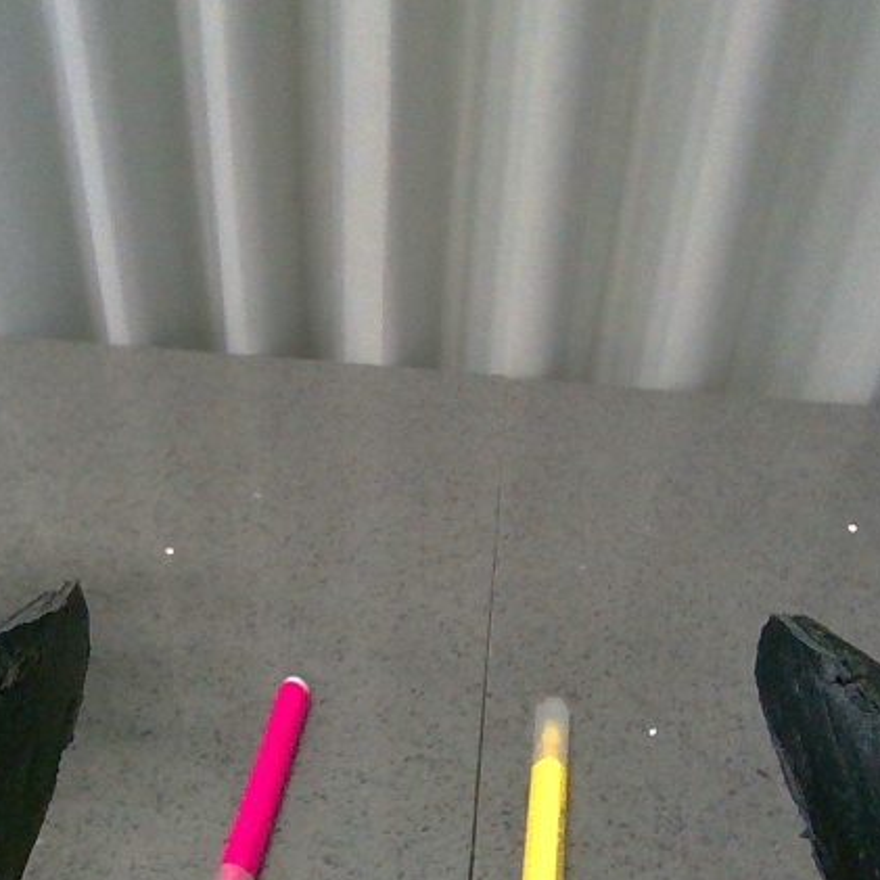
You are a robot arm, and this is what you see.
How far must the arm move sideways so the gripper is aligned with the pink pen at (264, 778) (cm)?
4.8 cm to the left.
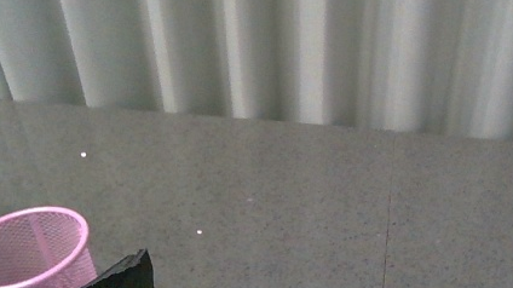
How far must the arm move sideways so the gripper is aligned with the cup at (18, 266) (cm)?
23.7 cm to the left.
